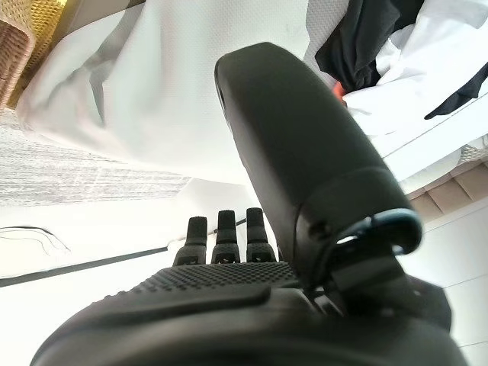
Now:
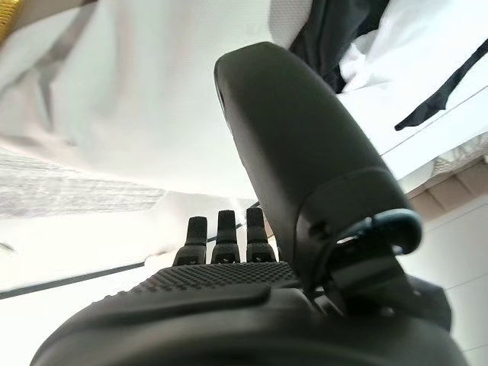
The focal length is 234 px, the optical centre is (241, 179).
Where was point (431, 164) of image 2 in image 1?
[458, 152]
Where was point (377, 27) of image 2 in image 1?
[414, 23]
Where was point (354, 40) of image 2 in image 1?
[390, 35]
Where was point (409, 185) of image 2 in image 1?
[435, 173]
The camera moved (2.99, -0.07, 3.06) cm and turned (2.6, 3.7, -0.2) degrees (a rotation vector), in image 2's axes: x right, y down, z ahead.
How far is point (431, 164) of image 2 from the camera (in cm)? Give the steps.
Match in image 1: (458, 152)
Lens distortion: small
Corrected for the turn = (458, 152) rotated by (-2.6, -3.7, 0.2) degrees = (431, 165)
Parallax in y = 165 - 164 = 1 px, too small to triangulate
Estimated depth ≈ 164.2 cm
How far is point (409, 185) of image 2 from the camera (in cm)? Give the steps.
Match in image 1: (435, 173)
Lens distortion: small
Corrected for the turn = (435, 173) rotated by (-2.6, -3.7, 0.2) degrees = (411, 184)
Parallax in x = 411 - 409 = 2 px, too small to triangulate
Estimated depth ≈ 175.0 cm
